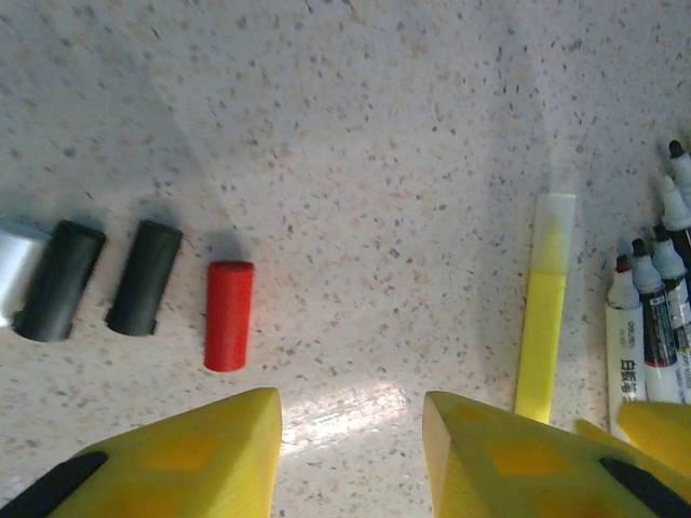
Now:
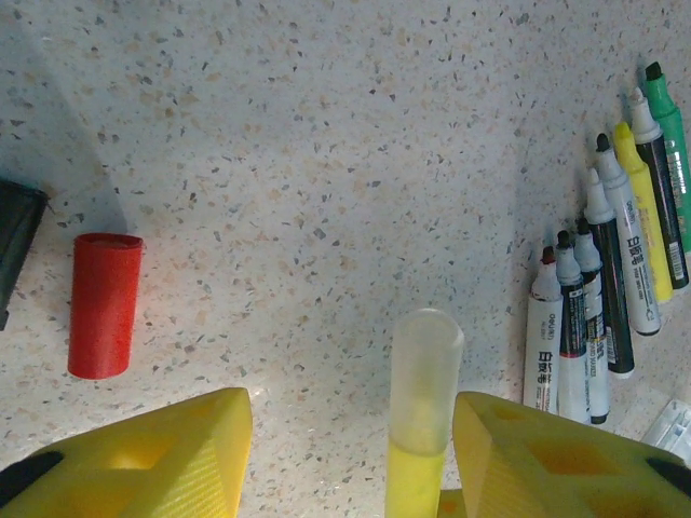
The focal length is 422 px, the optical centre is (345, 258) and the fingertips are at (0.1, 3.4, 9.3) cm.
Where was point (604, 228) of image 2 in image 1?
[684, 234]
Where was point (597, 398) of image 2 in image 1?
out of view
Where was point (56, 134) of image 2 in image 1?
[194, 189]
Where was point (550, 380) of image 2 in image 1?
[635, 389]
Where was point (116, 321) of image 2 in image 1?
[235, 328]
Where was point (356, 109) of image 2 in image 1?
[421, 146]
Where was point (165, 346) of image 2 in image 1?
[272, 349]
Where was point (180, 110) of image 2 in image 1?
[279, 162]
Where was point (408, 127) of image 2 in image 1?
[469, 156]
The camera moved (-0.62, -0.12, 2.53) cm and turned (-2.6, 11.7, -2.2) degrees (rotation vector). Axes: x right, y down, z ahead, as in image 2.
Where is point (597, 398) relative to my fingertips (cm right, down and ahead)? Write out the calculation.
In image 1: out of view, so can't triangulate
Depth by eye ≈ 24.1 cm
Right of the camera ≈ 14.6 cm
Down from the camera ≈ 8.1 cm
Offset = (right, down, depth) − fingertips = (14.6, 8.1, 24.1) − (0.1, 3.4, 9.3) = (14.5, 4.7, 14.8) cm
Between the fingers? no
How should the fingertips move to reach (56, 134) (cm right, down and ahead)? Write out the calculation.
In image 1: (194, 189)
Lens distortion: small
With the camera's turn undone = (194, 189) rotated by (2.6, -11.7, 2.2) degrees = (89, 153)
Shift in x = 89 − 56 = 33 px
Pixels from centre = 89 − 345 = -256 px
Depth = (focal length × move right − pixels from centre × move ahead) / shift = (422 × (-0.62) − (-256) × 2.53) / 33 = (-261.64 − (-647.68)) / 33 = 386.04 / 33 = 11.7 cm
Right of the camera = (x − centre x) × depth / focal length = (56 − 345) × 11.7 / 422 = -8.0 cm
Down from the camera = (y − centre y) × depth / focal length = (134 − 258) × 11.7 / 422 = -3.4 cm
Offset = (right, down, depth) − fingertips = (-8.0, -3.4, 11.7) − (0.1, 3.4, 9.3) = (-8.1, -6.8, 2.4) cm
Between the fingers? no
